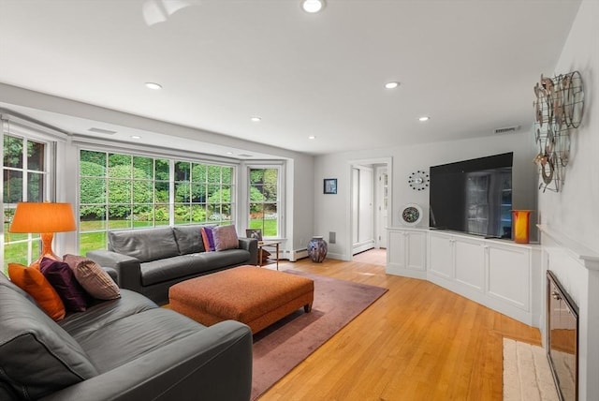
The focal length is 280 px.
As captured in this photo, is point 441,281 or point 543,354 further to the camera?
point 441,281

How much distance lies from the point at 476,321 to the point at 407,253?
1814 millimetres

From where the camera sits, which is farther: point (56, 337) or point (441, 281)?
point (441, 281)

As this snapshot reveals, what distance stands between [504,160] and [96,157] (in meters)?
5.34

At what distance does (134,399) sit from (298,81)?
7.30ft

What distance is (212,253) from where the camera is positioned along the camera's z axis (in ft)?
13.6

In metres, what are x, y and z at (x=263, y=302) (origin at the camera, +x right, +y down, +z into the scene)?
(-0.33, 0.92, 2.57)

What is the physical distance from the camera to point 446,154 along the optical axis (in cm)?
462

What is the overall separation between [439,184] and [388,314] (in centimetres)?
232

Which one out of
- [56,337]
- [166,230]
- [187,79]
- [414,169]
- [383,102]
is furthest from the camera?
[414,169]

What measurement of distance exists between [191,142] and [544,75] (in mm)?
3996

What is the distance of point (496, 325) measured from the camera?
2.95 meters

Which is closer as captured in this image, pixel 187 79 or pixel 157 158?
pixel 187 79

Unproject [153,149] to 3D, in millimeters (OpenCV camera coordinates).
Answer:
(-2339, -815, 4504)

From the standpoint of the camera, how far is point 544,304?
98.7 inches

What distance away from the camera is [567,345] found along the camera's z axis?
1521 mm

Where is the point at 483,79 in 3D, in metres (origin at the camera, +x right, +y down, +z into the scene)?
(1.48, -0.98, 2.27)

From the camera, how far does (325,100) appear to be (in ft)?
9.13

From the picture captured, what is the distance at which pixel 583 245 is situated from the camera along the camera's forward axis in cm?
131

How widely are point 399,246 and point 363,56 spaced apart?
369 cm

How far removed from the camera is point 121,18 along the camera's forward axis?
1529 mm

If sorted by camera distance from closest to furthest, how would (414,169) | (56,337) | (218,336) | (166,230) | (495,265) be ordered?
1. (56,337)
2. (218,336)
3. (495,265)
4. (166,230)
5. (414,169)

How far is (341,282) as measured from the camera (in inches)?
171
